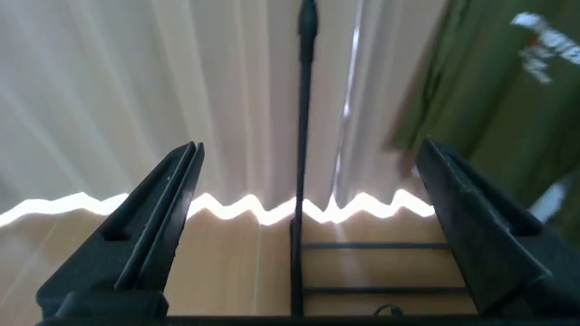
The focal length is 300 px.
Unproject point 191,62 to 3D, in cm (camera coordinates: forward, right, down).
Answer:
(77.6, -25.3, -27.0)

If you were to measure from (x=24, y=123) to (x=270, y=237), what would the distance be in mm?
885

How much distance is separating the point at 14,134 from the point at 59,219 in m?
0.407

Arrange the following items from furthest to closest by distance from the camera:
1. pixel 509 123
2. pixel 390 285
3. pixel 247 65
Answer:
pixel 390 285
pixel 247 65
pixel 509 123

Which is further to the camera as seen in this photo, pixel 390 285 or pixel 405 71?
pixel 390 285

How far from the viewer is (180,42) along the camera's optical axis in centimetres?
74.3

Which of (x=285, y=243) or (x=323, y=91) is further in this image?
(x=285, y=243)

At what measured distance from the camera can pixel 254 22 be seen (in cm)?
70.9

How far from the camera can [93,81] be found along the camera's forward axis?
79.8 cm

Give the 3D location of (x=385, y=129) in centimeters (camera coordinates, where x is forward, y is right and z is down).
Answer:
(94.5, 31.6, -10.9)

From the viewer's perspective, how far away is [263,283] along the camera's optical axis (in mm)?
1010

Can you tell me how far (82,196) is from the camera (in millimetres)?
1178

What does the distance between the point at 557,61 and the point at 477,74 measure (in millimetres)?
150

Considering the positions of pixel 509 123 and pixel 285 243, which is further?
pixel 285 243

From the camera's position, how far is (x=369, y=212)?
118.9cm

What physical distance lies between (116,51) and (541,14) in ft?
2.968

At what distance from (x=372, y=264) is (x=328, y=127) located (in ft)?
1.719

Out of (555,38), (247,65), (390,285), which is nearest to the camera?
(555,38)

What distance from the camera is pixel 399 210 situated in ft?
3.892

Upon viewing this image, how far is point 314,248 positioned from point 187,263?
468 mm

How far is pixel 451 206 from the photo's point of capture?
0.475 feet

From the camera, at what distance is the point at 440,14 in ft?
2.317

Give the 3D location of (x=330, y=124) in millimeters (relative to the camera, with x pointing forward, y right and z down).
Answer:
(914, 133, -122)
